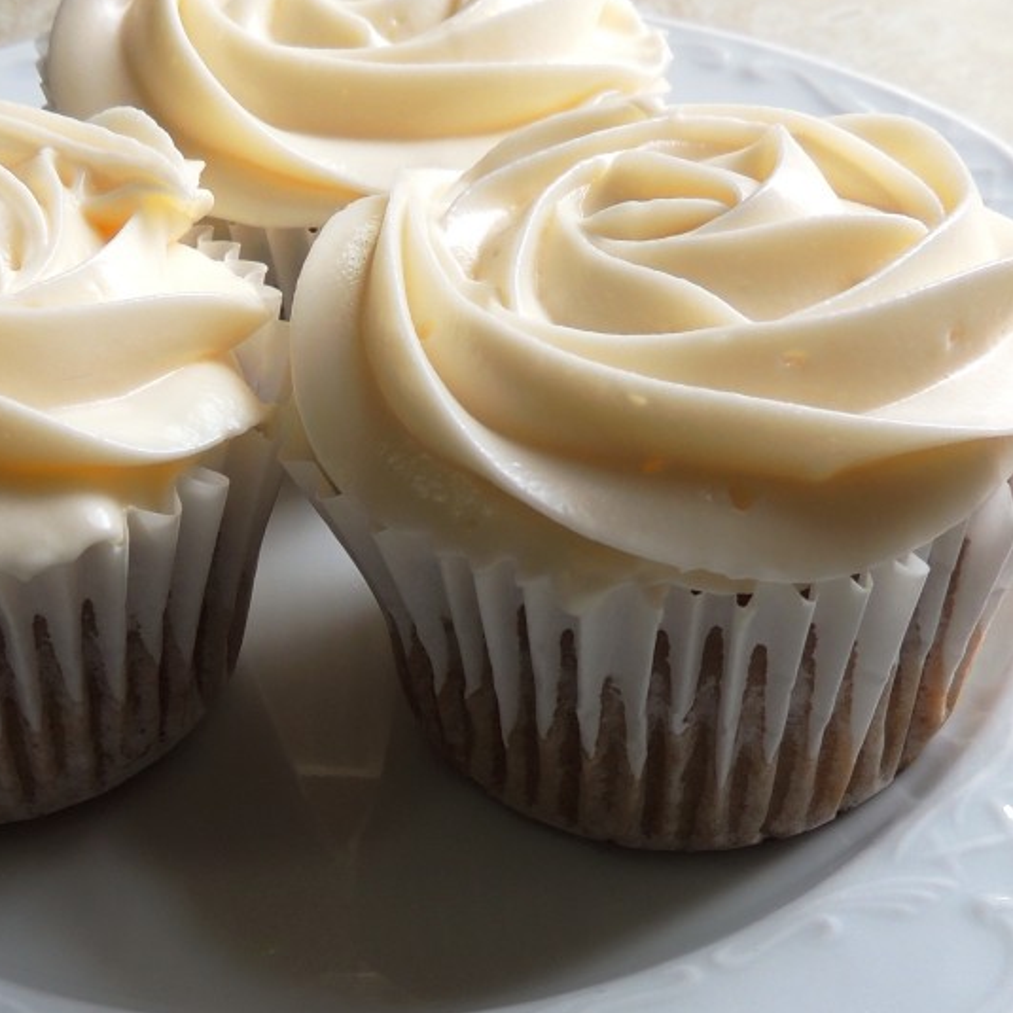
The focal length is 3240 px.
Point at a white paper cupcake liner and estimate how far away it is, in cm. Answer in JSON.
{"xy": [692, 669], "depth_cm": 30.2}
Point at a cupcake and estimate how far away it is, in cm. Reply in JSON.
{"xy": [690, 453], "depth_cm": 28.6}
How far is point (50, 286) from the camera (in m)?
0.301
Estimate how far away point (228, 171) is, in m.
0.342
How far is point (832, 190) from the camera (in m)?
0.312
